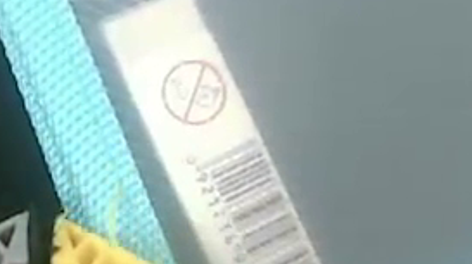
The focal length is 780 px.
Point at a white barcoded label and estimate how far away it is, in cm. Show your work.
Location: (230, 188)
Opposite edges: (180, 199), (270, 157)
Size in the image = √((270 - 180)² + (199 - 157)²) = 99 px
Actual size ≈ 1.9 cm
Depth = focal length × actual size / size in the image = 780 × 1.9 / 99 = 15.0 cm
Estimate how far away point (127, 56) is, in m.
0.152
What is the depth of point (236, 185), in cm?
14.9
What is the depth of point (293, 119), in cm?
15.1
